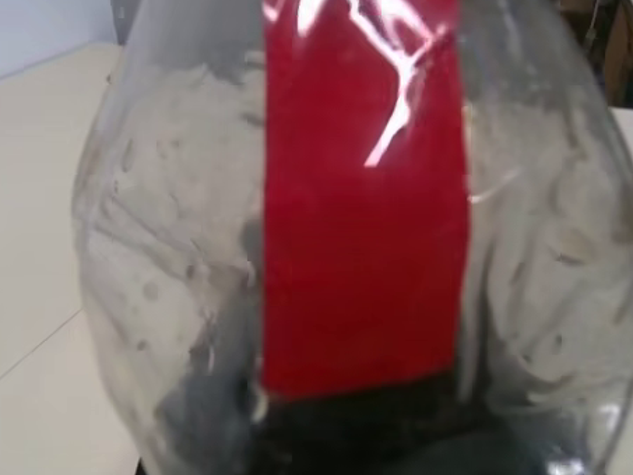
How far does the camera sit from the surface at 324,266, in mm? roughly 82 mm
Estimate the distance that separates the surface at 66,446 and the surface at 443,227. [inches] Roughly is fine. roughly 8 in
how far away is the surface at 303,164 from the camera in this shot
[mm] roughly 83 mm
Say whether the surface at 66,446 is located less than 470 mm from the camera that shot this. yep
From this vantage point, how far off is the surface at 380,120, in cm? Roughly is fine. roughly 8 cm
